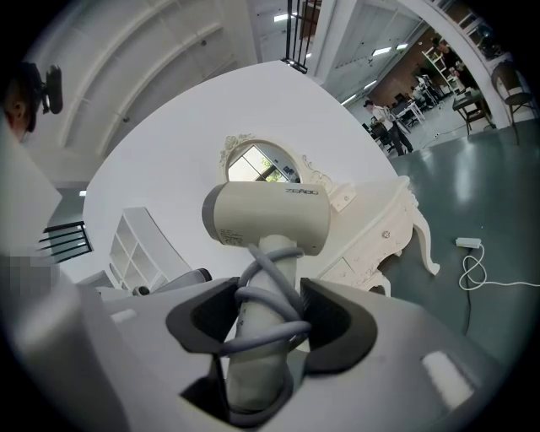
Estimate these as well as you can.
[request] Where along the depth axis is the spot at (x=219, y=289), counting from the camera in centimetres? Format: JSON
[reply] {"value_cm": 7.0}
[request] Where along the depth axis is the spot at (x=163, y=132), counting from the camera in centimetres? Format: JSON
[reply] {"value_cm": 77.9}
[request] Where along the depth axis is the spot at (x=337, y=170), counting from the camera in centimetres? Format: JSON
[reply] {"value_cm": 77.3}
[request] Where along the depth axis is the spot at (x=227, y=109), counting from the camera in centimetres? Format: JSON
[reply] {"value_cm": 73.9}
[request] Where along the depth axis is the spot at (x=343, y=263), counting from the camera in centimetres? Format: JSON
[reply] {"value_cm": 44.8}
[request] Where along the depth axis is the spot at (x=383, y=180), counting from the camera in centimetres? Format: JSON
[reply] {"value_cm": 77.6}
